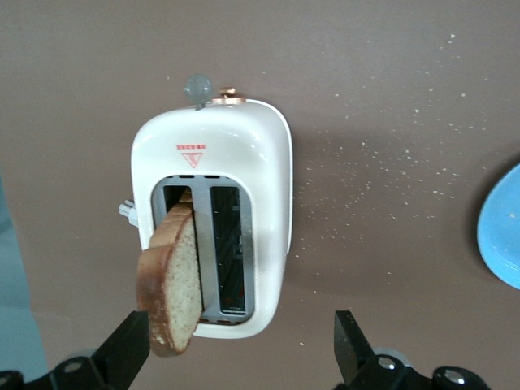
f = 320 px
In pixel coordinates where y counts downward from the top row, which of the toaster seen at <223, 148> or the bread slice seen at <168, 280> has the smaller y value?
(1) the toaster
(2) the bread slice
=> (1) the toaster
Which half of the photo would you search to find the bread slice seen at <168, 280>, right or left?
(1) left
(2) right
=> (1) left
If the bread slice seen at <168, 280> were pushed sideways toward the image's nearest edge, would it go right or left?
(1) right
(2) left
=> (2) left
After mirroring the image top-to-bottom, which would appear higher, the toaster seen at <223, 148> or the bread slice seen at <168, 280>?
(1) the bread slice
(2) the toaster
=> (1) the bread slice
